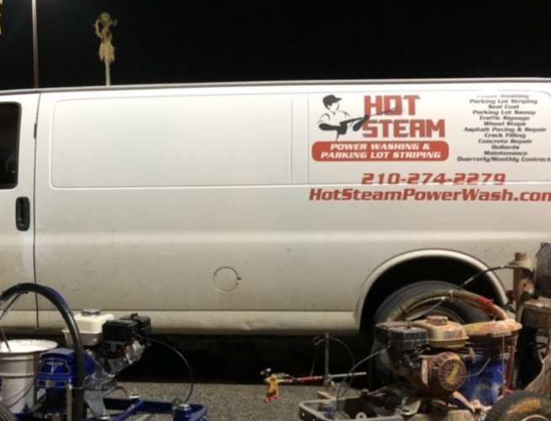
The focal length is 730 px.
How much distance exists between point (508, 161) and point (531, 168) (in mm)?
153

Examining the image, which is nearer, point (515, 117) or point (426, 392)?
point (426, 392)

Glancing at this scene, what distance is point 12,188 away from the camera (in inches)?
200

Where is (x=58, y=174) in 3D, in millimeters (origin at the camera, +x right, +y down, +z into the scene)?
(-1514, -251, 5064)

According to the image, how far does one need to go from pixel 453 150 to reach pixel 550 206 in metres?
0.74

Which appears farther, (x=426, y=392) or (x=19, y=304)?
(x=19, y=304)

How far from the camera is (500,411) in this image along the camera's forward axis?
3.50 metres

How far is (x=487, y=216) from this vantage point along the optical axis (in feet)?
16.4

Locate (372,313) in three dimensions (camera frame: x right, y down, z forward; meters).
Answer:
(0.70, 0.74, 5.30)

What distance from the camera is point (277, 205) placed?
16.5 ft

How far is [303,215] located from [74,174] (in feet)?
5.29

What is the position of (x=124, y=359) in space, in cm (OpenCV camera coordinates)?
(-70, 69, 335)

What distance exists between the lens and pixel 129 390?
16.1ft

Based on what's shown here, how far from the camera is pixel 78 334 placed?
3.02 m

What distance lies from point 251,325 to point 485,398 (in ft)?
5.94

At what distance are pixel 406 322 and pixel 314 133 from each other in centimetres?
171

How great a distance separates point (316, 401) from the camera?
3.78 metres

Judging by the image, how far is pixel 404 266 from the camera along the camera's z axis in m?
5.14

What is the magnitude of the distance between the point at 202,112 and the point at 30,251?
155cm

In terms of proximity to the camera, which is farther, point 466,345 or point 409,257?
point 409,257

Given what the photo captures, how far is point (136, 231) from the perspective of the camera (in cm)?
503
